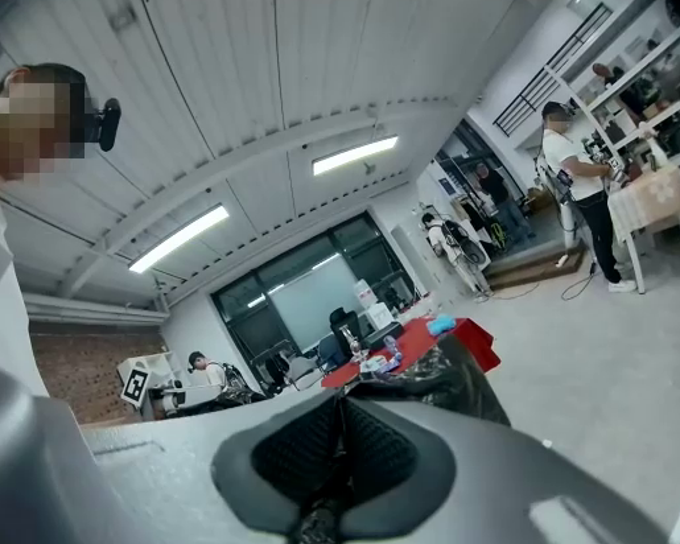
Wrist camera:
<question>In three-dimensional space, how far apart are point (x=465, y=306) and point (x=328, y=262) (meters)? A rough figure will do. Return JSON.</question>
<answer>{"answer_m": 2.7}</answer>
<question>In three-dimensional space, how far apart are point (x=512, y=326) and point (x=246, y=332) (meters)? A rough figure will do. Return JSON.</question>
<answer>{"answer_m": 4.1}</answer>
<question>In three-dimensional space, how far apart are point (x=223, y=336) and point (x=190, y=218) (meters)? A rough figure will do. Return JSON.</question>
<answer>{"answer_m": 2.1}</answer>
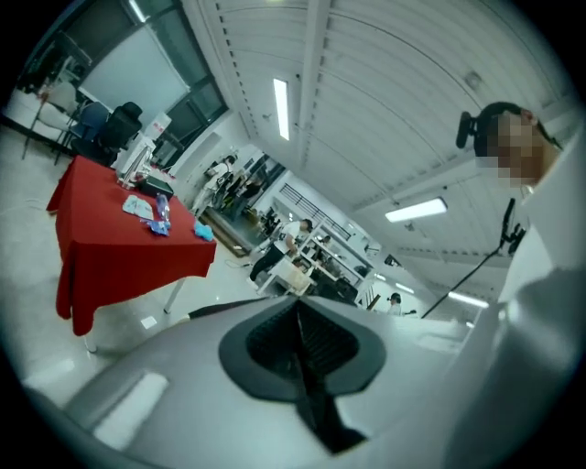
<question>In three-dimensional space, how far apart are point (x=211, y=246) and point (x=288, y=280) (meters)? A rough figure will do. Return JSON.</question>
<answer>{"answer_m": 1.7}</answer>
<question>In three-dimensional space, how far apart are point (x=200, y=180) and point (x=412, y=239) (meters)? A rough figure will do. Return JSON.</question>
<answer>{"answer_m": 5.4}</answer>
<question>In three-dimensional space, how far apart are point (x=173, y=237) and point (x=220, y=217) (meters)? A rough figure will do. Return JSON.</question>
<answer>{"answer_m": 3.5}</answer>
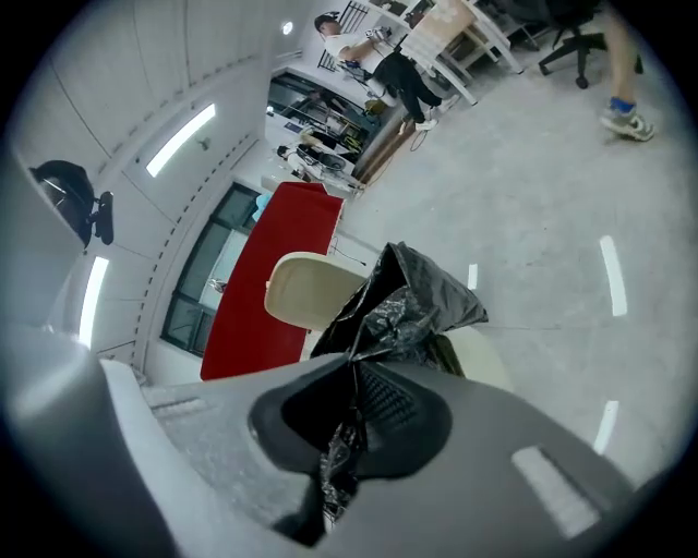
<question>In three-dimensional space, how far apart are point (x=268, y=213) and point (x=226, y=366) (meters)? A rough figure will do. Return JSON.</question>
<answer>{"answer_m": 0.5}</answer>
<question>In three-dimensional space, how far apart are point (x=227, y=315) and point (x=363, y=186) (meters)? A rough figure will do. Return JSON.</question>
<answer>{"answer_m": 3.1}</answer>
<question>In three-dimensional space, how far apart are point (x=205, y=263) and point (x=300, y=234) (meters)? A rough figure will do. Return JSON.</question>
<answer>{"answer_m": 3.5}</answer>
